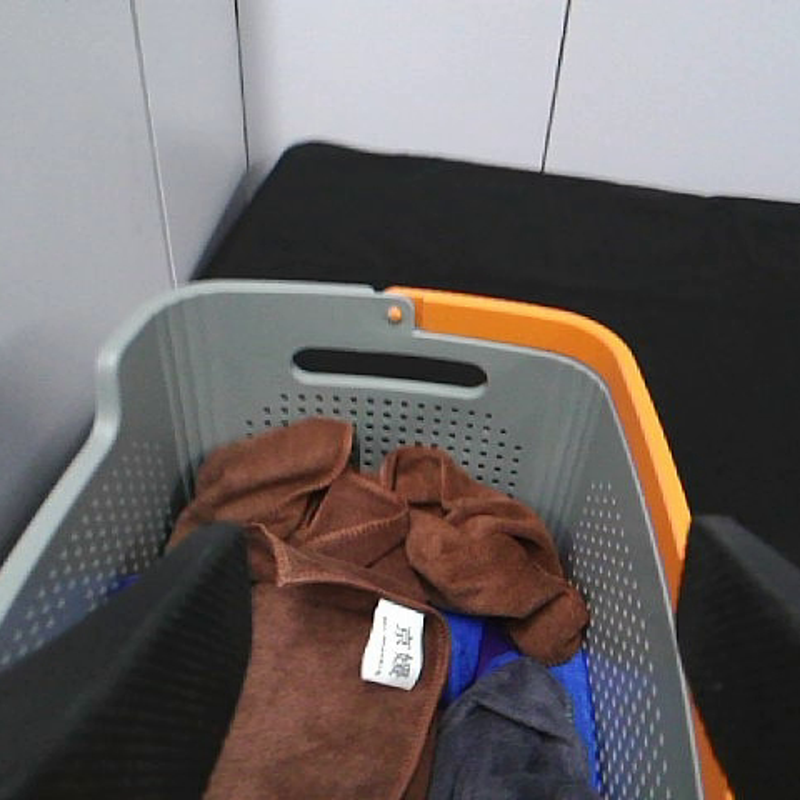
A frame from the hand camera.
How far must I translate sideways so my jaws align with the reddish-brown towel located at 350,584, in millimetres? Best guess: 45 mm to the left.
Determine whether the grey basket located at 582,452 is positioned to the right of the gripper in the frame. yes
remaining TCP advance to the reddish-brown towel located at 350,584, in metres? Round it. Close to 0.20 m.
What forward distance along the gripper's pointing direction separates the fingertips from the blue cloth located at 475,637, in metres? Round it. Approx. 0.26 m.
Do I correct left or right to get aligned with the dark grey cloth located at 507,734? Right!
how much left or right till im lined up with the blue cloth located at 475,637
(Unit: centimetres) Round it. 1 cm to the right, more or less.
